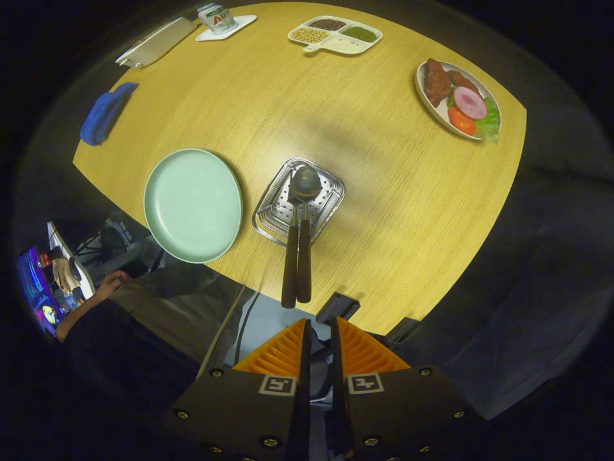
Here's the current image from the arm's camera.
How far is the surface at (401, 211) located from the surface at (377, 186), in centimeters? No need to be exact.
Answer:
Estimated: 6 cm.
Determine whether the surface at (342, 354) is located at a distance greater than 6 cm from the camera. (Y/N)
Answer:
Y
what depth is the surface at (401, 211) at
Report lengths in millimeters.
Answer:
Roughly 307 mm.
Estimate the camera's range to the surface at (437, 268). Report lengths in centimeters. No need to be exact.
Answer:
The camera is 33 cm from the surface at (437, 268).
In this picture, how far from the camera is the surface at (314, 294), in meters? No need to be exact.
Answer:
That's 0.34 m.
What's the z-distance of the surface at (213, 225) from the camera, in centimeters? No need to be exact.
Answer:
32 cm or so.
